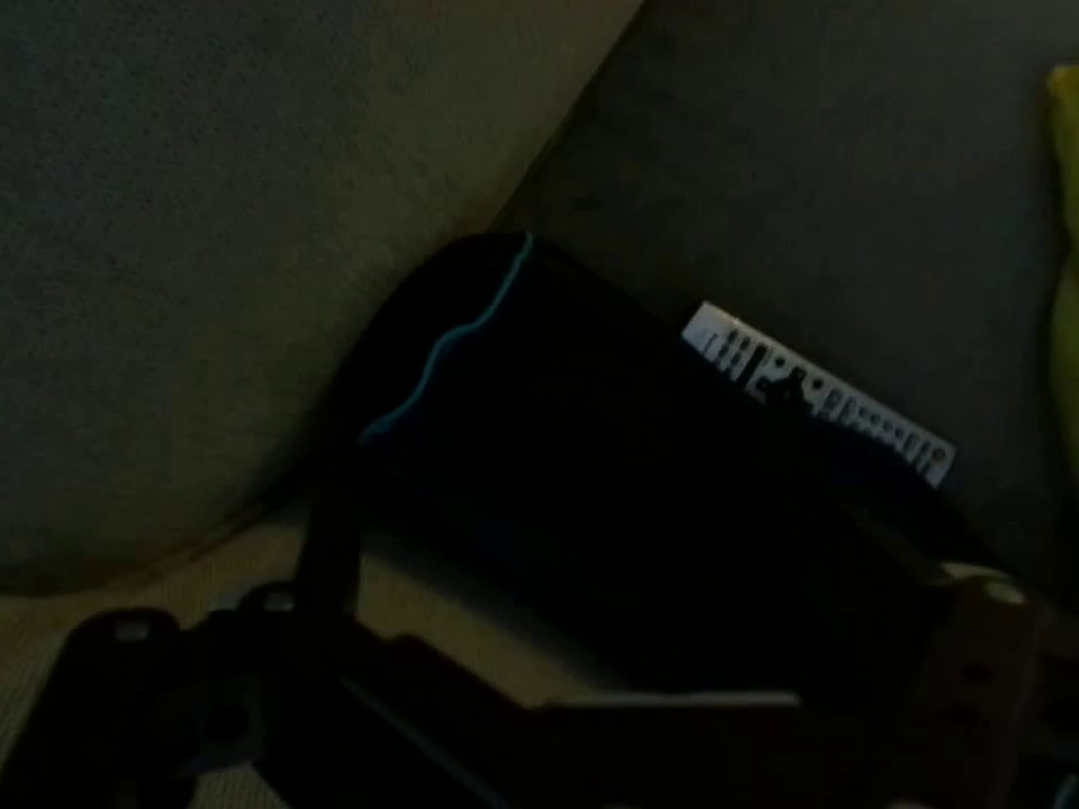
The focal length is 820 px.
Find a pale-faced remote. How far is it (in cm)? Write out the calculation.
Location: (821, 393)
Endpoints: (687, 323), (948, 476)
Size in pixels = √((948 − 687)² + (476 − 323)²) = 303 px
True size ≈ 18.3 cm
Depth = focal length × true size ÷ size in pixels = 820 × 18.3 ÷ 303 = 49.5 cm
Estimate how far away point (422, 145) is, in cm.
35.1
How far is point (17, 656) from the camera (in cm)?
26.3
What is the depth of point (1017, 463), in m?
0.51
